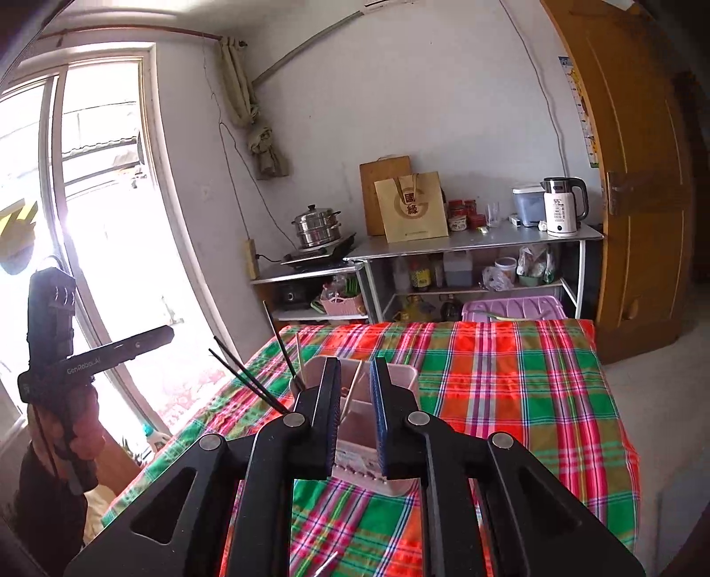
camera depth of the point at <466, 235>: 120 cm
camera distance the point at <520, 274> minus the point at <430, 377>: 81 cm
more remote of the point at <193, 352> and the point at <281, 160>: the point at <193, 352>
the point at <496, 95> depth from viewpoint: 101 cm
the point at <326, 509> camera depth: 27 cm
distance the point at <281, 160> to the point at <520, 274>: 165 cm
